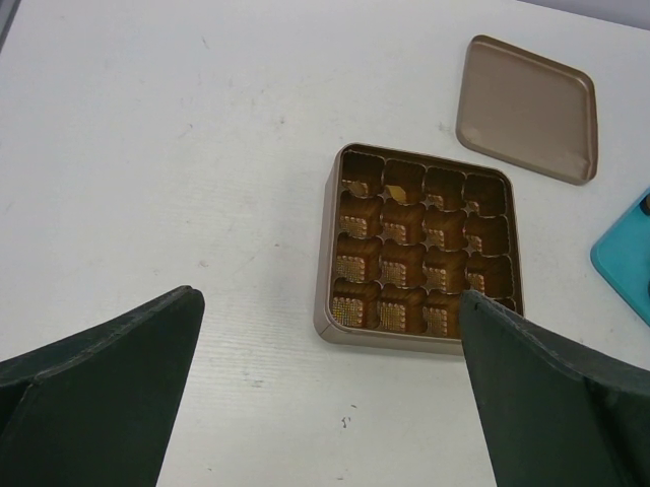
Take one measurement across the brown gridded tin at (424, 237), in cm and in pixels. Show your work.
Real span ≈ 19.0 cm
Edge pixels: (414, 349), (433, 157)
Span in the image = √((433 - 414)² + (349 - 157)²) = 193 px
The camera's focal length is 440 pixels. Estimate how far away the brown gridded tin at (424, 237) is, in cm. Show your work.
Distance = focal length × real span / span in the image = 440 × 19.0 / 193 = 43.3 cm
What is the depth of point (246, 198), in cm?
44.0
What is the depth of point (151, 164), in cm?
43.1
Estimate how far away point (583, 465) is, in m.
0.072
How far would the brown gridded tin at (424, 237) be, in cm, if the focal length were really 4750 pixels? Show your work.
Distance = focal length × real span / span in the image = 4750 × 19.0 / 193 = 467.6 cm
